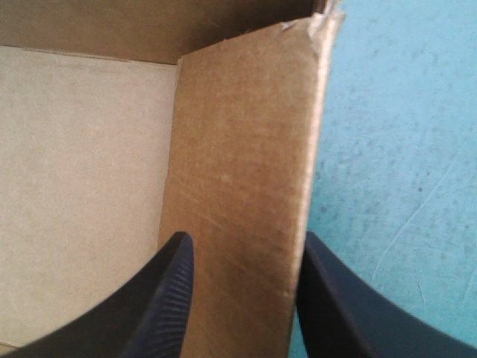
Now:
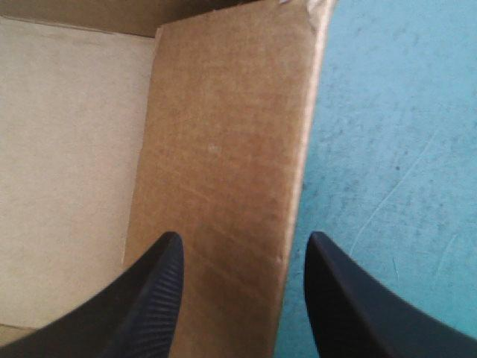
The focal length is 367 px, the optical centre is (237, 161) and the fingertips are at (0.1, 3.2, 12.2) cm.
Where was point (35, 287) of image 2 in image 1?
[55, 311]
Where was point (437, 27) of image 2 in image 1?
[457, 46]
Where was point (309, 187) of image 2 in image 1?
[329, 209]
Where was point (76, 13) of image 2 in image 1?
[91, 43]
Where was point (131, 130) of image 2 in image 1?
[147, 156]
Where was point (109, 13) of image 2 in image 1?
[125, 42]
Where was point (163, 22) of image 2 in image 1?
[182, 53]
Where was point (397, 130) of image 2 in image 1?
[418, 151]
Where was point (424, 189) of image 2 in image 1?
[448, 211]
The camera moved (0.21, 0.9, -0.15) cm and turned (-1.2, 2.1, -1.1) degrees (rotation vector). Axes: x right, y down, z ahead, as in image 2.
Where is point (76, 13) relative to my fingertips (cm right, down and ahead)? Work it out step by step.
Match in image 1: (91, 43)
Lens distortion: small
Without the rotation = (91, 43) rotated by (1.2, -2.1, 1.1) degrees = (77, 30)
Shift in y = 30 - 13 = 17 px
Pixels from centre = 30 - 161 = -131 px
Depth = (focal length * move down - pixels from centre * move ahead) / shift = (367 * 0.9 - (-131) * (-0.15)) / 17 = (330.3 - 19.65) / 17 = 310.65 / 17 = 18.3 cm
Right of the camera: about -7.9 cm
Down from the camera: about -7.2 cm
Offset = (right, down, depth) - fingertips = (-7.9, -7.2, 18.3) - (0.1, 3.2, 12.2) = (-8.0, -10.4, 6.1) cm
If I closed now, would that point be between the fingertips? no
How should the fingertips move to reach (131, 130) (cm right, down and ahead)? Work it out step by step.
Match in image 1: (147, 156)
Lens distortion: small
Without the rotation = (147, 156) rotated by (1.2, -2.1, 1.1) degrees = (133, 146)
Shift in y = 146 - 130 = 16 px
Pixels from centre = 146 - 161 = -15 px
Depth = (focal length * move down - pixels from centre * move ahead) / shift = (367 * 0.9 - (-15) * (-0.15)) / 16 = (330.3 - 2.25) / 16 = 328.05 / 16 = 20.5 cm
Right of the camera = (x - centre x) * depth / focal length = (131 - 237) * 20.5 / 367 = -5.9 cm
Down from the camera = (y - centre y) * depth / focal length = (130 - 161) * 20.5 / 367 = -1.7 cm
Offset = (right, down, depth) - fingertips = (-5.9, -1.7, 20.5) - (0.1, 3.2, 12.2) = (-6.0, -4.9, 8.3) cm
If I closed now, would that point be between the fingertips? no
